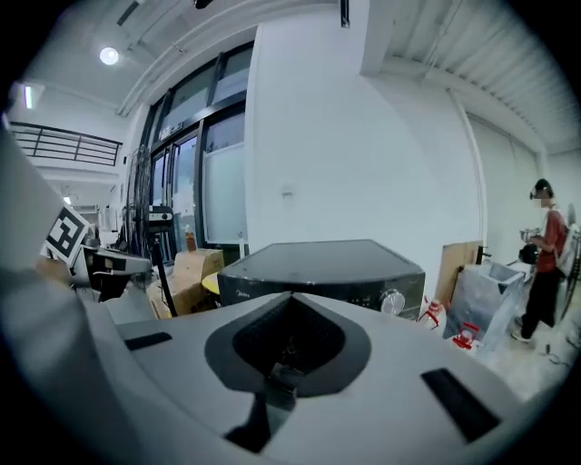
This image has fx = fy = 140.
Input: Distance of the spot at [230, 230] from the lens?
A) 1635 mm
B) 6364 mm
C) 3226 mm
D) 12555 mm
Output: A)
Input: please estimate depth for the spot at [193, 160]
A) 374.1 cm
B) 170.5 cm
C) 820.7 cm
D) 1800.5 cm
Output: B)
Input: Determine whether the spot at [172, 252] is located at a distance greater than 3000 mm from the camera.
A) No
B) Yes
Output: A)
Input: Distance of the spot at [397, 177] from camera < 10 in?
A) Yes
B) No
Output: B)
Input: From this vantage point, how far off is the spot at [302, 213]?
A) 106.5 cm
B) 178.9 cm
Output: A)
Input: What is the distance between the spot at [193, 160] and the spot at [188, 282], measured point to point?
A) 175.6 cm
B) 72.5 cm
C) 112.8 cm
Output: A)
